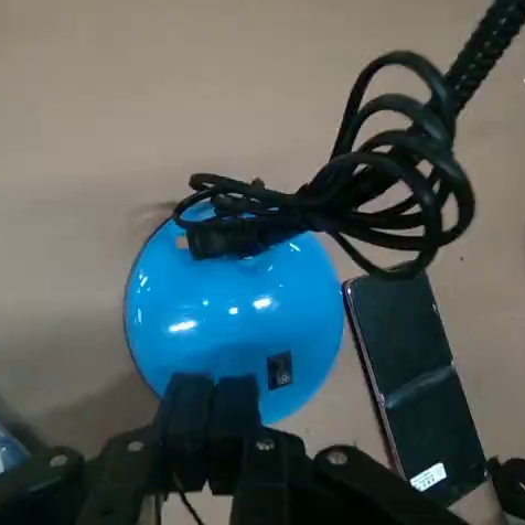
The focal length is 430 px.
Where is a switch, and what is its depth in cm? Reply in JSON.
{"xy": [279, 368], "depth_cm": 23.1}
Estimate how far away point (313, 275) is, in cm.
27.8
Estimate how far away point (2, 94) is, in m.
0.231
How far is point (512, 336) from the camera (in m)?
0.351
